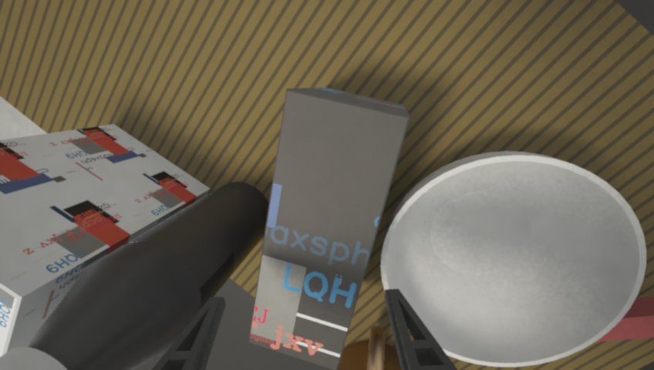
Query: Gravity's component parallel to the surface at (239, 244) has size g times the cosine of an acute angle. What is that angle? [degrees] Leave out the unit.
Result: 0
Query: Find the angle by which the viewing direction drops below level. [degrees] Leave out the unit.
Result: 69
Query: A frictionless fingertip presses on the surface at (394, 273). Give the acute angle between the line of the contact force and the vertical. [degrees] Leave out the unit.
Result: 70
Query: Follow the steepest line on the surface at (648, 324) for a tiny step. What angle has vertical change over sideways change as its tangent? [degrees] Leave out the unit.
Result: 0
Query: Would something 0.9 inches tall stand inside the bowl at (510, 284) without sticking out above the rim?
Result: yes
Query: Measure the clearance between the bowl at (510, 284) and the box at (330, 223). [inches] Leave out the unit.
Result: 0.3
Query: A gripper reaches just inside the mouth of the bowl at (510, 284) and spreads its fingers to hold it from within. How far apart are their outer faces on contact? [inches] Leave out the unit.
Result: 4.7
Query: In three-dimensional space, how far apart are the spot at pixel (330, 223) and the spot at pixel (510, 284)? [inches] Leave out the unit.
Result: 5.8
